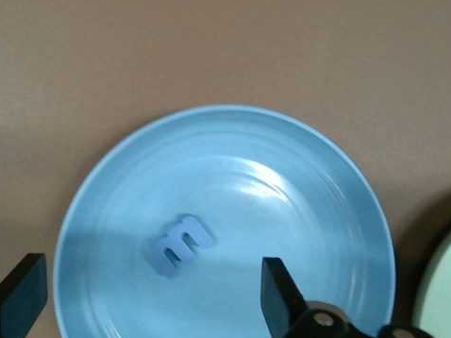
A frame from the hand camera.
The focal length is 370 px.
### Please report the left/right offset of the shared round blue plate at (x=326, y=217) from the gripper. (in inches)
right 4.0 inches

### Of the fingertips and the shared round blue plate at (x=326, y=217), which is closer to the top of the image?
the shared round blue plate at (x=326, y=217)

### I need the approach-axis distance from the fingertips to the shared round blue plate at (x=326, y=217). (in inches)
roughly 2.4 inches

